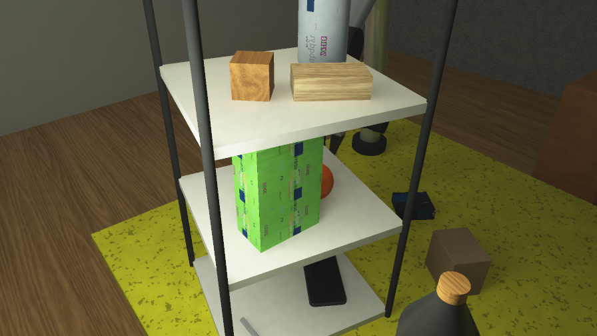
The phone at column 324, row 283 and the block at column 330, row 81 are 42.4 cm apart.
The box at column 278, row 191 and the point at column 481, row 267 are 43.9 cm apart.
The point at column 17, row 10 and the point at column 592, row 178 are 292.0 cm apart.
